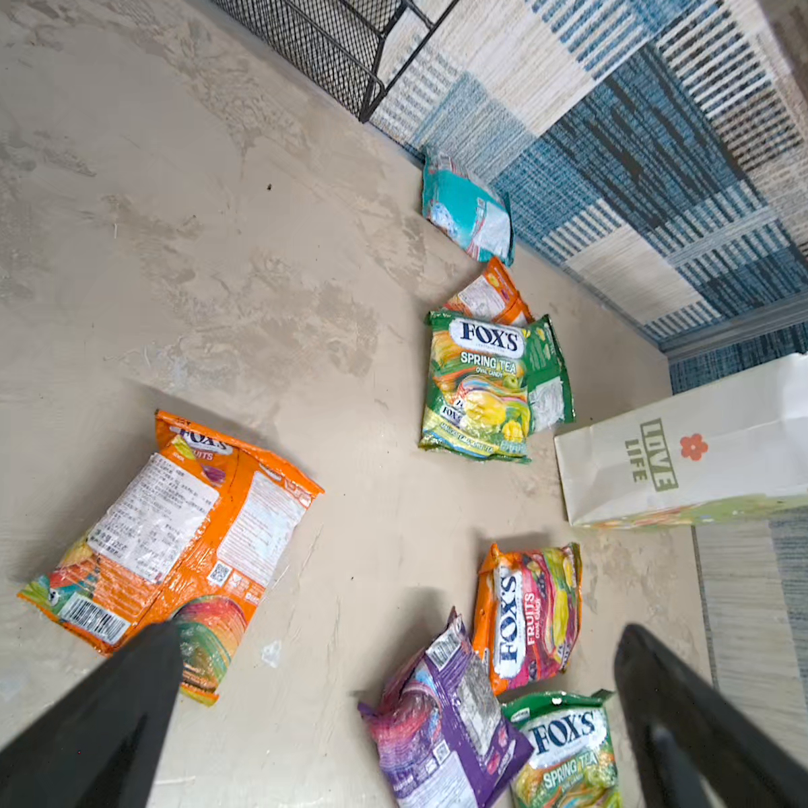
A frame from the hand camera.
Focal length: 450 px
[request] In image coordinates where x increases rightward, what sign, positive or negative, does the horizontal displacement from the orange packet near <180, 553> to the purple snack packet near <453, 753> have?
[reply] positive
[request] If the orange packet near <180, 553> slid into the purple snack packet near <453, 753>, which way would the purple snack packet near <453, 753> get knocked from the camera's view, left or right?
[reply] right
